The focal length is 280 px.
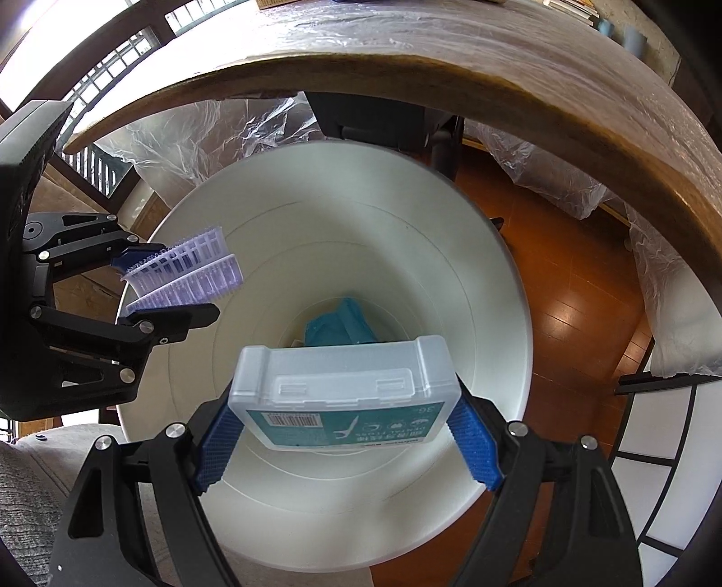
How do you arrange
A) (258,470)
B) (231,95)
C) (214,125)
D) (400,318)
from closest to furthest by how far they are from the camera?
(231,95)
(258,470)
(400,318)
(214,125)

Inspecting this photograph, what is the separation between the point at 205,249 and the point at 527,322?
179 millimetres

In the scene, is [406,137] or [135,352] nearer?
[135,352]

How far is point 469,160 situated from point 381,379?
124.8cm

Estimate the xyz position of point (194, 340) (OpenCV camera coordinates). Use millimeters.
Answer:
(-146, 33, 233)

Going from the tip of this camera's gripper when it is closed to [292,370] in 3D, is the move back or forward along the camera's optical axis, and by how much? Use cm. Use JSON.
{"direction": "back", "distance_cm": 3.3}

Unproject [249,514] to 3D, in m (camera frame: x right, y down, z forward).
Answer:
(-0.070, 0.149, 0.146)

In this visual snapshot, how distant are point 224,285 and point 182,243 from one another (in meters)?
0.04

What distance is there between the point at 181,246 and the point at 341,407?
125mm

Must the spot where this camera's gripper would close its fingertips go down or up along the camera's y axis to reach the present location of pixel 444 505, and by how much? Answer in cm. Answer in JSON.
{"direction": "down", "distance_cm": 6.5}

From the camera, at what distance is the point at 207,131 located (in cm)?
41.3

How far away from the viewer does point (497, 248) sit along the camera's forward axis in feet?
0.43

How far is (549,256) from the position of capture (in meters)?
0.84

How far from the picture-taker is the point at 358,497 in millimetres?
170

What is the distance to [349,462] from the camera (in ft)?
0.80

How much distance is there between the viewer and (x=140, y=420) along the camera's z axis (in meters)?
0.15

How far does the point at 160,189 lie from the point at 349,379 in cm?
44.5

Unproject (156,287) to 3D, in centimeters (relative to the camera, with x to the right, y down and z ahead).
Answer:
(-10.9, -1.0, 13.1)

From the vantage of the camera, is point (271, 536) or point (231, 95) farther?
point (271, 536)

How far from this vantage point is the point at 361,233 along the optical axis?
0.766 feet

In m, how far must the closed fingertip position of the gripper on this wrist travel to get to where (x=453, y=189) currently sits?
0.12

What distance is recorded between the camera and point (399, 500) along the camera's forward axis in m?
0.14

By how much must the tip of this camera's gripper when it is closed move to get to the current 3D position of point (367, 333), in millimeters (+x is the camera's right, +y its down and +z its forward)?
(21, -3, 204)

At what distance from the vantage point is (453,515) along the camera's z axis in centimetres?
9.9

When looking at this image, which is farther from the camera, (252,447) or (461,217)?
(252,447)

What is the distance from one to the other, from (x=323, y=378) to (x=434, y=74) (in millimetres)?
97

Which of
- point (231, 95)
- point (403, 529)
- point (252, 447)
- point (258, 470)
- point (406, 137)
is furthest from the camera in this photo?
point (252, 447)
